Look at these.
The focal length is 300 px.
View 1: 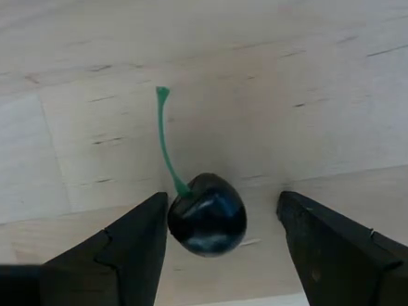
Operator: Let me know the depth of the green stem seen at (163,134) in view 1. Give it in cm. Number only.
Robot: 9.8
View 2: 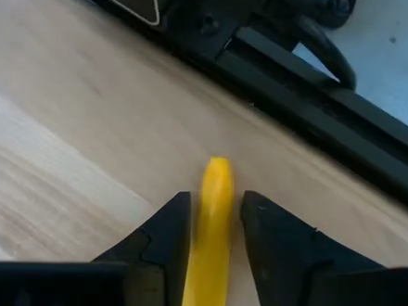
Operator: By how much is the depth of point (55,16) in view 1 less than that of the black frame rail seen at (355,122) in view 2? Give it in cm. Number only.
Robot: 2.7
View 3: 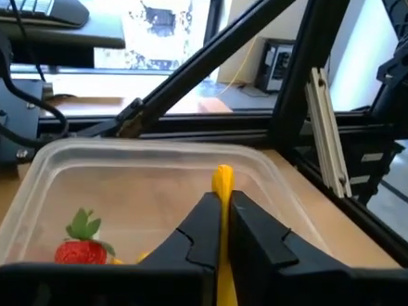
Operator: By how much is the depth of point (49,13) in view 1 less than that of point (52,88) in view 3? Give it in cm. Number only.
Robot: 31.9
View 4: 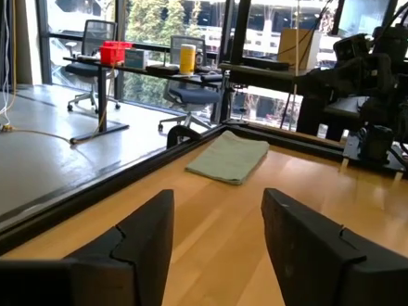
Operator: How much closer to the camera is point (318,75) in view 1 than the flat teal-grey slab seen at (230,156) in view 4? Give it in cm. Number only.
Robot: 54.5
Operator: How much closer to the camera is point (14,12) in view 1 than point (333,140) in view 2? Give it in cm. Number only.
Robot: 2.5
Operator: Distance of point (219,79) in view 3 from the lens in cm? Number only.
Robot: 292.5
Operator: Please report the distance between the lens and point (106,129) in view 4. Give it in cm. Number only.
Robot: 324.5
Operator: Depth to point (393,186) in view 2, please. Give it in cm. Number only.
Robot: 11.1
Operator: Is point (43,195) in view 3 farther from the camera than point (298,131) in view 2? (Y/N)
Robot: Y.
